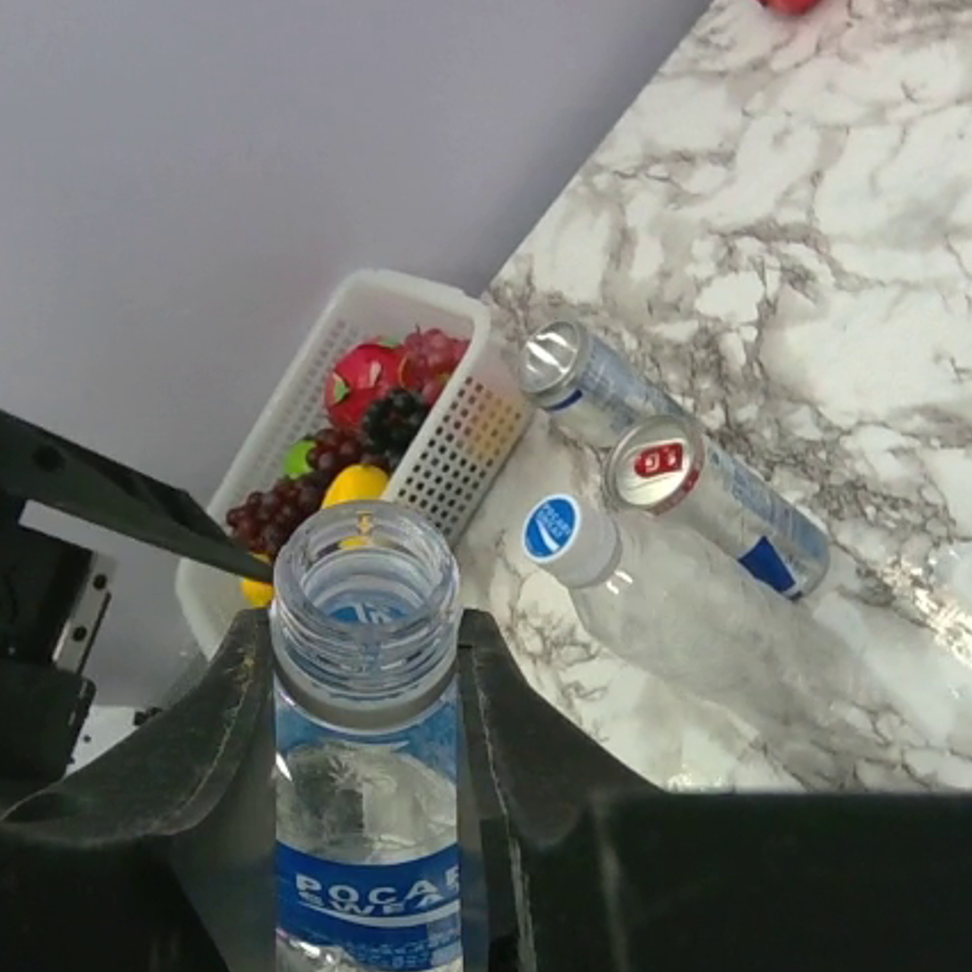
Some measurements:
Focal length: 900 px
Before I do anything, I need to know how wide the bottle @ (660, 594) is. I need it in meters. 0.057 m
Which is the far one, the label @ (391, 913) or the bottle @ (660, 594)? the bottle
